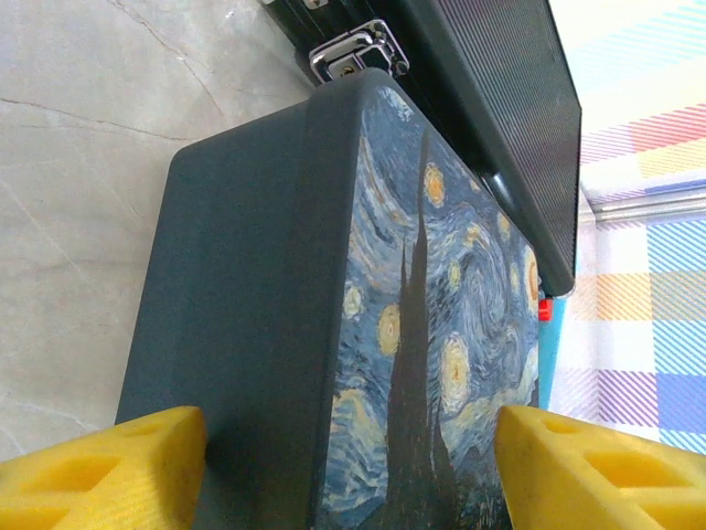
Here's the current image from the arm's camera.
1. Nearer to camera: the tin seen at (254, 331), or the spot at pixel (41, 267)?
tin seen at (254, 331)
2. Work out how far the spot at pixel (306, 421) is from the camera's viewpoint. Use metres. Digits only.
0.080
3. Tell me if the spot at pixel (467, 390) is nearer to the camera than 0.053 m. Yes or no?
no
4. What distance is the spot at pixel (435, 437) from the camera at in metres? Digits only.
0.112
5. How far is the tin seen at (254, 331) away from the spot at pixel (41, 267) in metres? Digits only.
0.068
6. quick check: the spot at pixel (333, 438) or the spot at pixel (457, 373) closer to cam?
spot at pixel (333, 438)
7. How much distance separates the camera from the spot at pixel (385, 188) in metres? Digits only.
0.102
